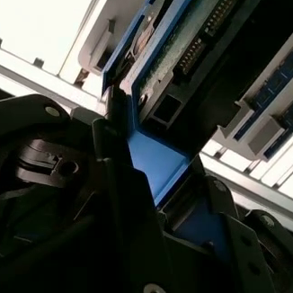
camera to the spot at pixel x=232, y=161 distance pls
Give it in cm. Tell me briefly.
Around 37.8 centimeters.
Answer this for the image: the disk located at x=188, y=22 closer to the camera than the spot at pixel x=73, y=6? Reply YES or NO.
YES
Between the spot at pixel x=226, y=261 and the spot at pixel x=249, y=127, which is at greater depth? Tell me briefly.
Probably the spot at pixel x=249, y=127.
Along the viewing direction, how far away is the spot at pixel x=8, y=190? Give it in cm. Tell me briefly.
I'd estimate 9.7 centimeters.
